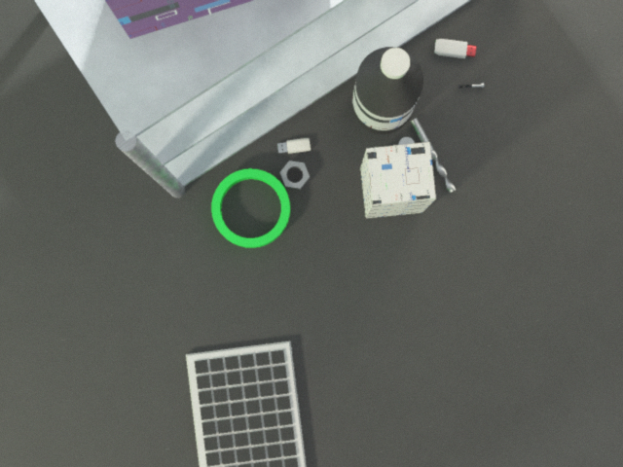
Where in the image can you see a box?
[397,180]

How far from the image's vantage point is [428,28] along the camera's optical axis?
1842 mm

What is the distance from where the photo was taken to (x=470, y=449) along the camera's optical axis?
1811 mm

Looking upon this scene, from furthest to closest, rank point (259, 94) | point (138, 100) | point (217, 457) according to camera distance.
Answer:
point (217, 457) > point (259, 94) > point (138, 100)

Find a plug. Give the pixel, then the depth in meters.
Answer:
(454, 49), 1.830 meters

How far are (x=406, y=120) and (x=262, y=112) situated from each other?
181 mm

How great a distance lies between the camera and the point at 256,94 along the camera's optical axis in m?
1.57

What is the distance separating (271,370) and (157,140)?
1.222 ft

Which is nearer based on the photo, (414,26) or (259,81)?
(259,81)

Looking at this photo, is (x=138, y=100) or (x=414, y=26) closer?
(x=138, y=100)

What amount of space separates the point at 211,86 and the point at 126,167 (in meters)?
0.53

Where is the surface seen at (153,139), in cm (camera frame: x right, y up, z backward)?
(-17.0, 10.1, -157.2)

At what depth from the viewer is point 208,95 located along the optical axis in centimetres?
157.5

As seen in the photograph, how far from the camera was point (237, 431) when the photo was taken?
179.6 cm

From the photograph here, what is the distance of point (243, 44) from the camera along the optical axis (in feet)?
4.36

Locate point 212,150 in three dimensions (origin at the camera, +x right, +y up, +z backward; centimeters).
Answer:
(-12.3, 10.4, -182.0)

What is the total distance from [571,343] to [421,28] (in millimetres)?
435

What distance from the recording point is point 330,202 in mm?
1829

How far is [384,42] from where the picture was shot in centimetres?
182.8
